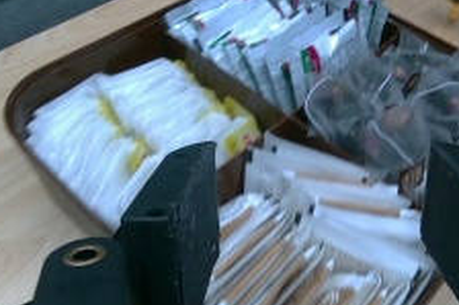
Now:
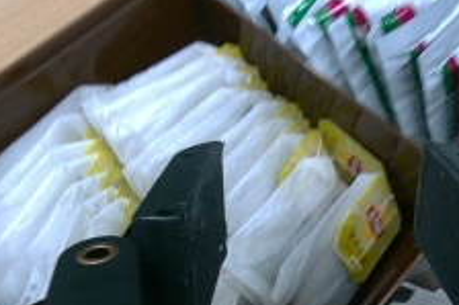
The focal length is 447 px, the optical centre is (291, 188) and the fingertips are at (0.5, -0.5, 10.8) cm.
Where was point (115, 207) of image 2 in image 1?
[111, 127]
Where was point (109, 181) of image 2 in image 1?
[109, 117]
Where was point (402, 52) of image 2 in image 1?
[260, 58]
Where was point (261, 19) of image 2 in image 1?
[194, 45]
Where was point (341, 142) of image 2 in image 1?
[236, 107]
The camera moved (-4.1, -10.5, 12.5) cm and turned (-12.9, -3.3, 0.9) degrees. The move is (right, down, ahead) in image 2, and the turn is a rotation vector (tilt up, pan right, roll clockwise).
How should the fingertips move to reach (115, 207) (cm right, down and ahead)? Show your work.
In image 1: (111, 127)
Lens distortion: small
Corrected for the turn = (111, 127) rotated by (12.9, 3.3, -0.9) degrees = (129, 25)
Parallax in y = 25 − 207 = -182 px
Pixels from centre = 25 − 188 = -163 px
Depth = (focal length × move down − pixels from centre × move ahead) ÷ parallax = (447 × (-10.5) − (-163) × 12.5) ÷ (-182) = (-4693.5 − (-2037.5)) ÷ (-182) = -2656 ÷ (-182) = 14.6 cm
Right of the camera = (x − centre x) × depth ÷ focal length = (115 − 291) × 14.6 ÷ 447 = -5.7 cm
Down from the camera = (y − centre y) × depth ÷ focal length = (207 − 188) × 14.6 ÷ 447 = 0.6 cm
From the fingertips = (right, down, depth) − fingertips = (-5.7, 0.6, 14.6) − (0.5, -0.5, 10.8) = (-6.2, 1.1, 3.8) cm
Between the fingers? no
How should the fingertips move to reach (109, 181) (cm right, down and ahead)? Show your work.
In image 1: (109, 117)
Lens distortion: small
Corrected for the turn = (109, 117) rotated by (12.9, 3.3, -0.9) degrees = (126, 14)
Parallax in y = 14 − 181 = -167 px
Pixels from centre = 14 − 188 = -174 px
Depth = (focal length × move down − pixels from centre × move ahead) ÷ parallax = (447 × (-10.5) − (-174) × 12.5) ÷ (-167) = (-4693.5 − (-2175)) ÷ (-167) = -2518.5 ÷ (-167) = 15.1 cm
Right of the camera = (x − centre x) × depth ÷ focal length = (109 − 291) × 15.1 ÷ 447 = -6.1 cm
Down from the camera = (y − centre y) × depth ÷ focal length = (181 − 188) × 15.1 ÷ 447 = -0.2 cm
From the fingertips = (right, down, depth) − fingertips = (-6.1, -0.2, 15.1) − (0.5, -0.5, 10.8) = (-6.6, 0.3, 4.3) cm
Between the fingers? no
